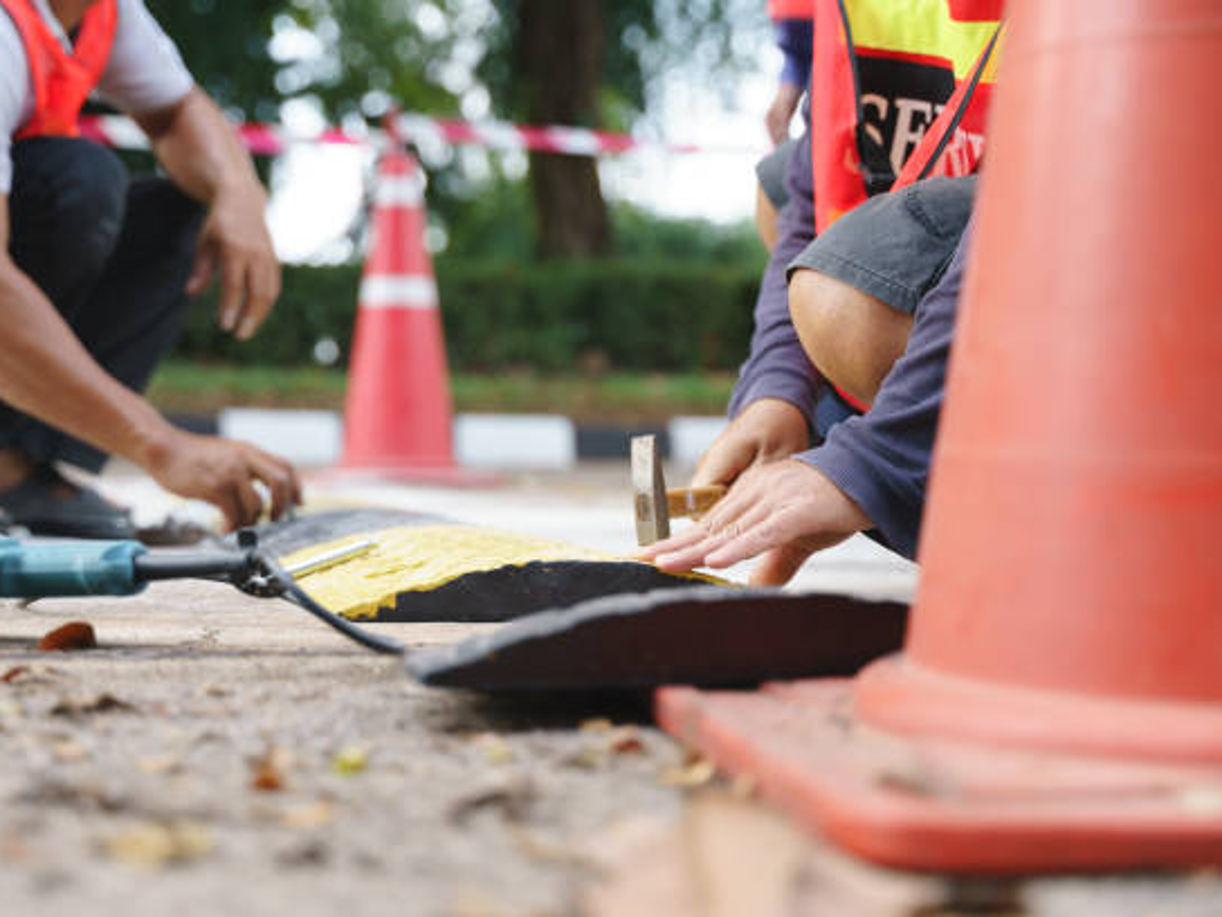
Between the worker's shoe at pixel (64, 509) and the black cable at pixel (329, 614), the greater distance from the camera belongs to the worker's shoe.
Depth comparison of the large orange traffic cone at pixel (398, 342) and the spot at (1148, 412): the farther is the large orange traffic cone at pixel (398, 342).
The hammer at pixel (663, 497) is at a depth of 8.0 feet.
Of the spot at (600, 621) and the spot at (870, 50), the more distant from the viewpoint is the spot at (870, 50).
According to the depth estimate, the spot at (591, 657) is 6.7 feet from the camera.
